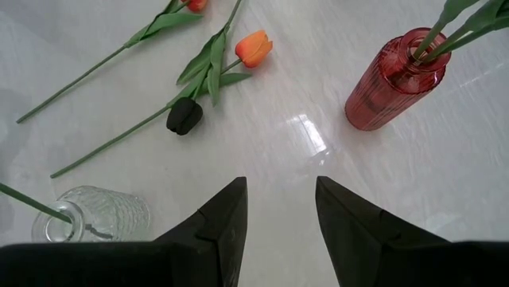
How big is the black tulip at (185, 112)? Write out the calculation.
True span ≈ 4.3 cm
Edge pixels: (174, 132), (194, 100)
Span in the image = √((194 - 174)² + (132 - 100)²) = 38 px
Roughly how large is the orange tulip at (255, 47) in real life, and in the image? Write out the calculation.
True span ≈ 4.0 cm
Edge pixels: (241, 59), (267, 38)
Span in the image = √((267 - 241)² + (59 - 38)²) = 33 px
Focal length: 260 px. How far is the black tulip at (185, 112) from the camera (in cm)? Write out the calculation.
Depth = focal length · true span / span in the image = 260 · 4.3 / 38 = 29.4 cm
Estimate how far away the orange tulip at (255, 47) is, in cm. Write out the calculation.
Depth = focal length · true span / span in the image = 260 · 4.0 / 33 = 31.5 cm
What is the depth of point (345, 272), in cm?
7.8
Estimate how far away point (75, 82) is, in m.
0.352
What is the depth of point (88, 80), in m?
0.352
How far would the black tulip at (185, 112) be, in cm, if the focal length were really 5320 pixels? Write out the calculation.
Depth = focal length · true span / span in the image = 5320 · 4.3 / 38 = 602.0 cm
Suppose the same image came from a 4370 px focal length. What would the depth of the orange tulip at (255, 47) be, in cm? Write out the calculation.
Depth = focal length · true span / span in the image = 4370 · 4.0 / 33 = 529.7 cm
